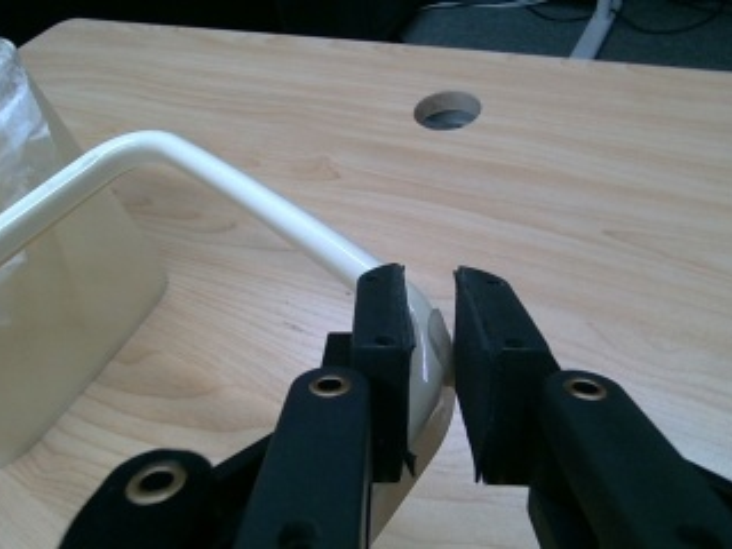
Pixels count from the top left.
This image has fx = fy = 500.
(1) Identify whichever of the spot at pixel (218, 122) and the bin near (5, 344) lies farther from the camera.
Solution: The spot at pixel (218, 122).
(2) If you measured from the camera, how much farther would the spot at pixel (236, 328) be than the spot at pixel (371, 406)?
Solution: About 21.1 cm.
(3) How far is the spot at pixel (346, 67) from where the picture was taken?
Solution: About 43.4 cm.
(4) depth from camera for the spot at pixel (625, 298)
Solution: About 24.3 cm.
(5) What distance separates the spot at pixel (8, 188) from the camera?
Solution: About 19.9 cm.
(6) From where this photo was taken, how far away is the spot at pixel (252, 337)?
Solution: About 27.3 cm.
